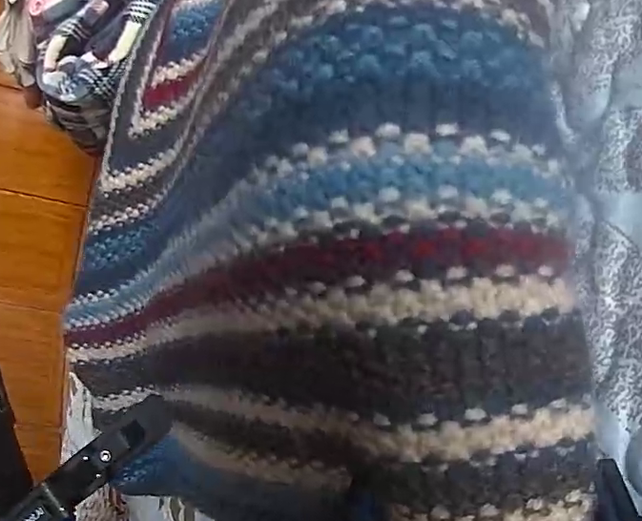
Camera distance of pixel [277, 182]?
The camera is 11.3 cm from pixel [277, 182].

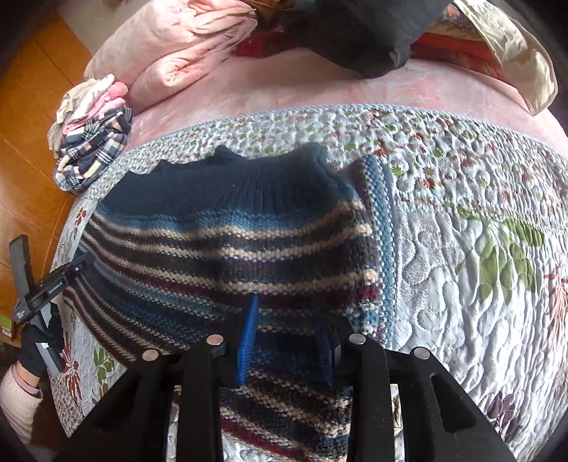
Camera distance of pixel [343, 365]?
The camera is 7.2 cm from pixel [343, 365].

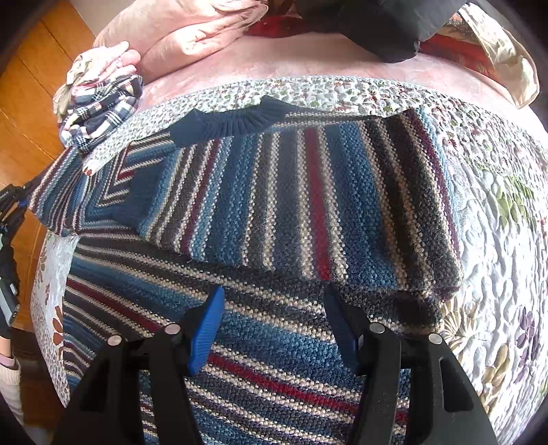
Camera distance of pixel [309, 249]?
The camera is 15.0 cm from pixel [309, 249].

